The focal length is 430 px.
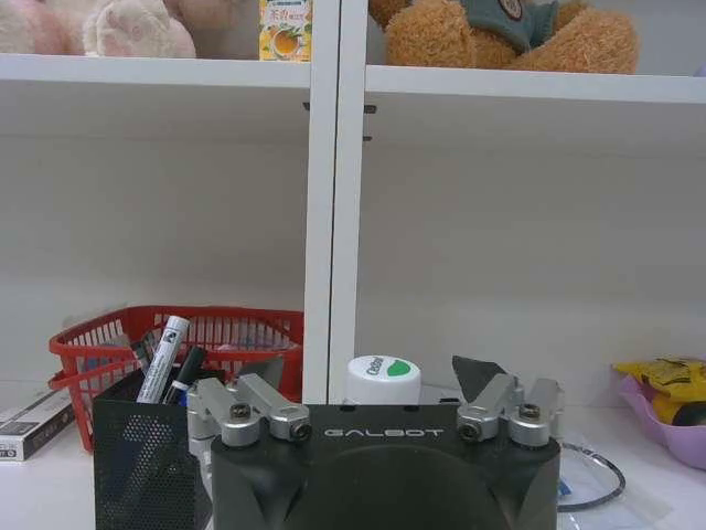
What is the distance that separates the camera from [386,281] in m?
0.557

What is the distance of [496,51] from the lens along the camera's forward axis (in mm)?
394

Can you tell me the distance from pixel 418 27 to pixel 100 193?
442mm

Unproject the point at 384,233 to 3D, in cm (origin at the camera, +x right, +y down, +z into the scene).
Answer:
(4.5, -4.3, 54.9)

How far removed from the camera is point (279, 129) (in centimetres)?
44.9

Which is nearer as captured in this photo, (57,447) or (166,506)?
(166,506)

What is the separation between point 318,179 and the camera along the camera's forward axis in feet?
1.013

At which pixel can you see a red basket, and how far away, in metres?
(222, 332), 0.551 metres

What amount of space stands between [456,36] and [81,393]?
43.7 cm

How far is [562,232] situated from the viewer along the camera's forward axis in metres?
0.543

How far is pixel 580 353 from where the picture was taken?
22.18 inches

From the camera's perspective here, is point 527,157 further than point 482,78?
Yes

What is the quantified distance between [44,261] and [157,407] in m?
0.390

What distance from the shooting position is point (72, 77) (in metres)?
0.302

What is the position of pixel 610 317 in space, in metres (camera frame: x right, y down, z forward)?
(0.339, 0.064, 0.556)

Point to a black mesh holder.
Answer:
(145, 453)

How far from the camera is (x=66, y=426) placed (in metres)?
0.464

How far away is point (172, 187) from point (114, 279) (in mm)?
144

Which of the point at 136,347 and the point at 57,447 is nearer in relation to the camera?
the point at 136,347
